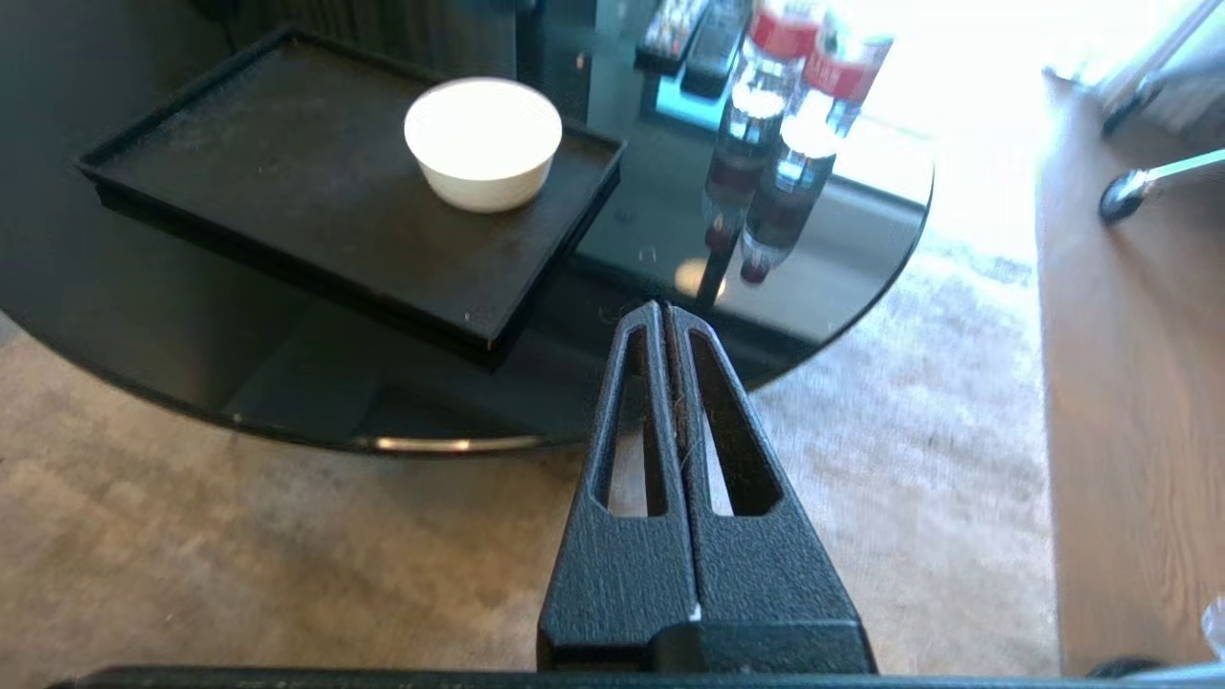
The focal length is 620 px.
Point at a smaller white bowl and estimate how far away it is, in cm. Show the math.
Position in the image: (482, 122)
Opposite edges: (408, 144), (558, 144)
Apparent size = 558 - 408 = 150 px
Actual size ≈ 11.4 cm
Distance from the camera = focal length * actual size / apparent size = 620 * 11.4 / 150 = 47.1 cm
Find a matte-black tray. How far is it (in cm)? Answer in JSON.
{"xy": [265, 166], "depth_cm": 47.8}
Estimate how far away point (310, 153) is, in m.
0.492
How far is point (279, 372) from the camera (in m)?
0.385
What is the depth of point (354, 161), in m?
0.491
